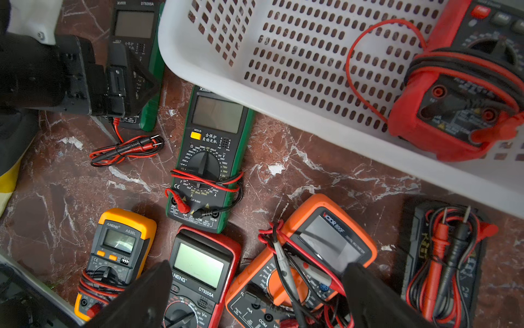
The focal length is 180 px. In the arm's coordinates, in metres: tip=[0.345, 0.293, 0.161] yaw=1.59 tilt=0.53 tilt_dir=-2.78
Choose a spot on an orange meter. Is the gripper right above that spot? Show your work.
Orange meter: pixel (306, 264)
Where the gripper would land: (279, 210)
Gap right in the picture ≈ 0.030 m
Gap up in the picture ≈ -0.037 m
Picture right, in the arm's axes = (cos(yaw), sin(yaw)) = (cos(1.59), sin(1.59)) = (-0.019, 1.000)
Picture up, in the arm's axes = (-sin(yaw), cos(yaw)) = (-1.000, -0.019)
Move = gap right · picture right + gap up · picture up = 0.030 · (-0.019, 1.000) + (-0.037) · (-1.000, -0.019) = (0.036, 0.031) m
Target = tip + move = (0.345, 0.293) + (0.036, 0.031) = (0.381, 0.324) m
Distance to move = √(0.036² + 0.031²) = 0.048 m
Lined up (within 0.02 m)? 0.048 ≥ 0.02, so no
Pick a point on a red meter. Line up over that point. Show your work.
Red meter: pixel (198, 272)
Where the gripper would land: (279, 210)
Gap right in the picture ≈ -0.097 m
Gap up in the picture ≈ -0.069 m
Picture right, in the arm's axes = (cos(yaw), sin(yaw)) = (cos(1.59), sin(1.59)) = (-0.019, 1.000)
Picture up, in the arm's axes = (-sin(yaw), cos(yaw)) = (-1.000, -0.019)
Move = gap right · picture right + gap up · picture up = -0.097 · (-0.019, 1.000) + (-0.069) · (-1.000, -0.019) = (0.071, -0.096) m
Target = tip + move = (0.345, 0.293) + (0.071, -0.096) = (0.416, 0.197) m
Distance to move = √(0.071² + (-0.096)²) = 0.119 m
Already lined up (within 0.02 m)? 0.119 ≥ 0.02, so no
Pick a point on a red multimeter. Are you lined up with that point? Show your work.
Red multimeter: pixel (459, 93)
Where the gripper would land: (279, 210)
Gap right in the picture ≈ 0.153 m
Gap up in the picture ≈ 0.108 m
Picture right, in the arm's axes = (cos(yaw), sin(yaw)) = (cos(1.59), sin(1.59)) = (-0.019, 1.000)
Picture up, in the arm's axes = (-sin(yaw), cos(yaw)) = (-1.000, -0.019)
Move = gap right · picture right + gap up · picture up = 0.153 · (-0.019, 1.000) + 0.108 · (-1.000, -0.019) = (-0.111, 0.151) m
Target = tip + move = (0.345, 0.293) + (-0.111, 0.151) = (0.234, 0.444) m
Distance to move = √((-0.111)² + 0.151²) = 0.187 m
Lined up (within 0.02 m)? 0.187 ≥ 0.02, so no
